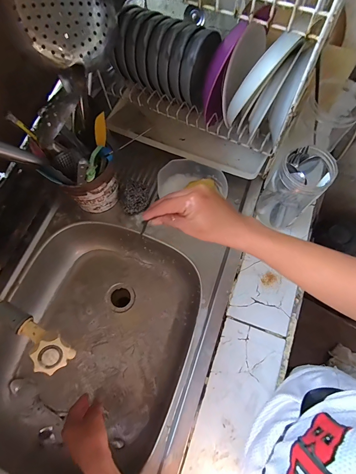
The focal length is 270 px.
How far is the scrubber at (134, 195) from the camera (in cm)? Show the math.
Edges: (132, 179), (132, 215)
Real size: about 8.2 cm
Apparent size = 215 - 179 = 36 px
Distance from the camera = focal length * real size / apparent size = 270 * 8.2 / 36 = 61.5 cm
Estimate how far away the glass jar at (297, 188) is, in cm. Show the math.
Edges: (259, 220), (327, 152)
Real size: about 18.4 cm
Apparent size = sqrt((327 - 259)^2 + (220 - 152)^2) = 96 px
Distance from the camera = focal length * real size / apparent size = 270 * 18.4 / 96 = 51.8 cm
